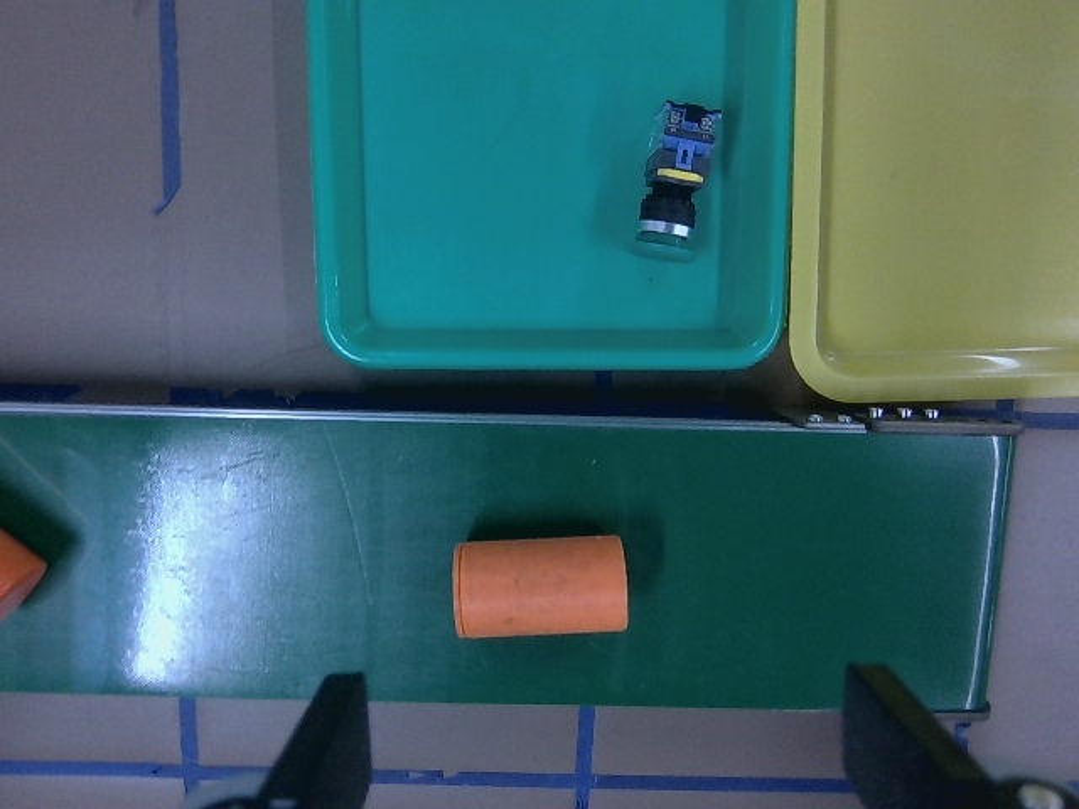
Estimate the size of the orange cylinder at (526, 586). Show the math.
Physical size ≈ 8.1 cm
Opposite edges: (455, 590), (626, 582)
Apparent size = √((626 − 455)² + (590 − 582)²) = 171 px
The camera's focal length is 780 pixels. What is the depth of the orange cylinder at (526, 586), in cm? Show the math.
Depth = focal length × physical size ÷ apparent size = 780 × 8.1 ÷ 171 = 36.9 cm
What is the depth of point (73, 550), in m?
0.393
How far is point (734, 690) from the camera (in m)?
0.408
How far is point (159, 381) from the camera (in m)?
0.450
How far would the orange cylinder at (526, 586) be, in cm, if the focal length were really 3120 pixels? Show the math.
Depth = focal length × physical size ÷ apparent size = 3120 × 8.1 ÷ 171 = 147.8 cm
